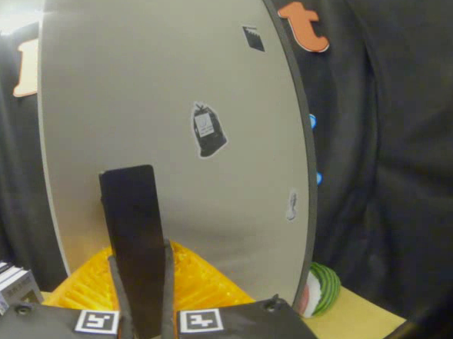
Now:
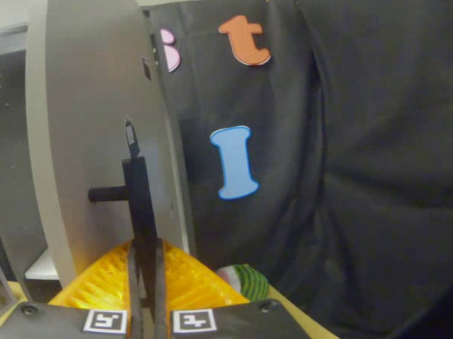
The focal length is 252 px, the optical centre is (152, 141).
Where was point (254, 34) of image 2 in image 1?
[312, 22]
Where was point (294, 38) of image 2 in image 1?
[347, 28]
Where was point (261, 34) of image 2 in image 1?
[318, 22]
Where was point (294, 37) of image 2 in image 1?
[348, 28]
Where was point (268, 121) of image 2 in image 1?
[330, 111]
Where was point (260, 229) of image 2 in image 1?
[319, 223]
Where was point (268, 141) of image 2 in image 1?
[331, 130]
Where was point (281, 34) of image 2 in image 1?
[335, 23]
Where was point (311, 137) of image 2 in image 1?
[368, 129]
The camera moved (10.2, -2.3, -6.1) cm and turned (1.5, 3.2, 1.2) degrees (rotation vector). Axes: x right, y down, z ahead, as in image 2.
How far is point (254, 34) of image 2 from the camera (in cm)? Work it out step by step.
Same point in image 1: (312, 22)
Lens distortion: too large to triangulate
Depth ≈ 57.2 cm
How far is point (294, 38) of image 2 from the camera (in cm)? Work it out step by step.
Same point in image 1: (347, 28)
Lens distortion: too large to triangulate
Depth ≈ 54.7 cm
